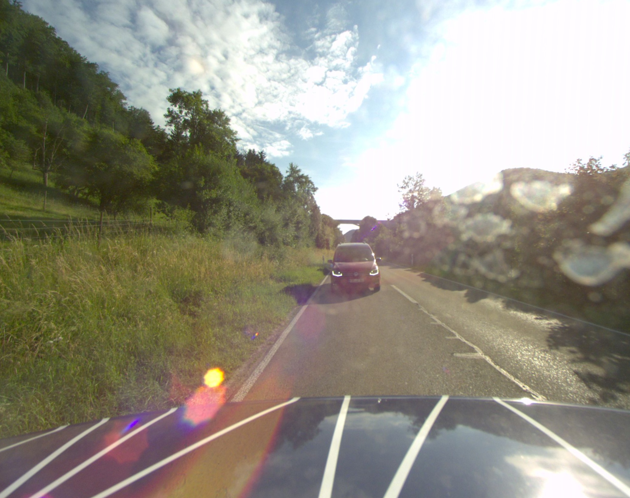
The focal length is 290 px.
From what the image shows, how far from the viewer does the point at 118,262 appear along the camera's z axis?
7.57 metres

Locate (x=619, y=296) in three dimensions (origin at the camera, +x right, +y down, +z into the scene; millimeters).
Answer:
(10065, 1565, 8405)

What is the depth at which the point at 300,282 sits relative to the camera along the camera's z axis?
518 inches

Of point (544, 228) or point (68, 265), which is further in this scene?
point (544, 228)

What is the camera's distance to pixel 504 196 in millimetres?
15019

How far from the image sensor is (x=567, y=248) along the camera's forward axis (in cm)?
726

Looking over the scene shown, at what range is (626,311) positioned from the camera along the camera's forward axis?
8.47 metres

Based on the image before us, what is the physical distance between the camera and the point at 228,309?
7.62 meters

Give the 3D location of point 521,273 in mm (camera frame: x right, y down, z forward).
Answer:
(10654, 1224, 13690)

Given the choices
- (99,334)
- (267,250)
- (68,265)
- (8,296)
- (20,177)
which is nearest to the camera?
(99,334)

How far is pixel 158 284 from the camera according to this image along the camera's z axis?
285 inches

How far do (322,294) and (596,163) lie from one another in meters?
9.53

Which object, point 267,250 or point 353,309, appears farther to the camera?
point 267,250

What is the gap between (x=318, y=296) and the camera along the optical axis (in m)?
10.4

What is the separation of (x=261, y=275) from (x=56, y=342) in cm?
730

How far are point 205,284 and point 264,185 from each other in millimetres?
16877

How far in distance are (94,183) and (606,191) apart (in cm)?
4138

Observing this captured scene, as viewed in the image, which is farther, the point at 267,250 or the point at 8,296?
the point at 267,250

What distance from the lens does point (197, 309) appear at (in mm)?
7192

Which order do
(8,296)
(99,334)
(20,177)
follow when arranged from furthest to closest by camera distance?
(20,177) > (8,296) > (99,334)

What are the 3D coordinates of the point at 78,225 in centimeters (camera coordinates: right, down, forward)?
(-1080, -108, 1483)

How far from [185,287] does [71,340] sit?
3.39m

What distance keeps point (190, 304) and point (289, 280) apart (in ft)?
21.2
